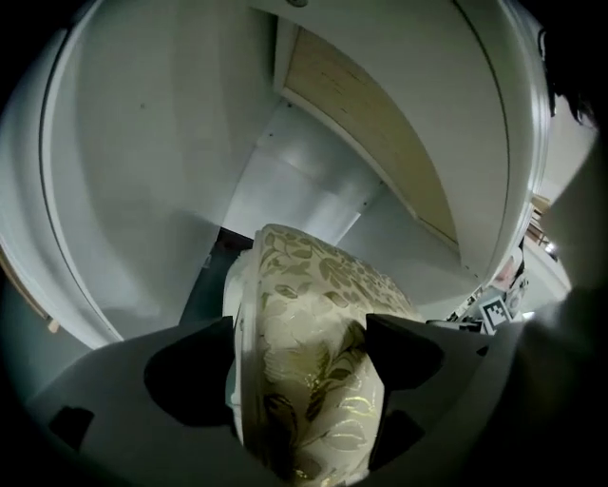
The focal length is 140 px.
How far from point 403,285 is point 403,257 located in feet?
0.353

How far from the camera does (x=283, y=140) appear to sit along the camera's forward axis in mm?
472

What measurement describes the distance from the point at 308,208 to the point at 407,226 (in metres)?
0.434

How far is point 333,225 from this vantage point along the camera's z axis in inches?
29.08

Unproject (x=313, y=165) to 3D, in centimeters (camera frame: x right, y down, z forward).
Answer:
(4.2, -31.9, 54.5)

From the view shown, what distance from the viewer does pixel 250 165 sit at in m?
0.510

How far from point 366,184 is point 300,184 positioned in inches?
12.23

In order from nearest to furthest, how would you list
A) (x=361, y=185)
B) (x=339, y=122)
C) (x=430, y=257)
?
(x=339, y=122), (x=430, y=257), (x=361, y=185)

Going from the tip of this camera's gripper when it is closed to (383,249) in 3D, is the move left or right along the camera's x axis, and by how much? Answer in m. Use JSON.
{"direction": "right", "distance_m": 0.329}

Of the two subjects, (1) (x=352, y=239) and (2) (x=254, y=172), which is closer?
(2) (x=254, y=172)

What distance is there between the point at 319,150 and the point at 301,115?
151mm

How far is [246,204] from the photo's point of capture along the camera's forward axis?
0.617m

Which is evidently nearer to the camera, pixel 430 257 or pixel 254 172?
pixel 430 257

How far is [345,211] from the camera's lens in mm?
695

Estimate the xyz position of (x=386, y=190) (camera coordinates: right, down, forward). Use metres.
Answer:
(0.411, -0.261, 0.637)

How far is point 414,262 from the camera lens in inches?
17.25

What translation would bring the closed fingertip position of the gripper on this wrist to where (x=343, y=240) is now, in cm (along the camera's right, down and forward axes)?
(21.0, -6.9, 65.9)

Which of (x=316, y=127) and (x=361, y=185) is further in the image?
(x=361, y=185)

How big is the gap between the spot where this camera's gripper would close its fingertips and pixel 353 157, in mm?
632

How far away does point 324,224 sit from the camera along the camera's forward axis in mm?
728

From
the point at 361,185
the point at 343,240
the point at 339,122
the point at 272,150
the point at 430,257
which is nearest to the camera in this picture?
the point at 339,122

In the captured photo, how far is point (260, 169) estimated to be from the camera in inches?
20.82

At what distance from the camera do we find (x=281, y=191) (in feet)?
1.959

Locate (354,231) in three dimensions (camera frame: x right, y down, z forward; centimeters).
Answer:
(26.7, -5.9, 72.3)

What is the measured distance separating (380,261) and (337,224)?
0.287 meters

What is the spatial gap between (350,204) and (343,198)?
0.050 meters
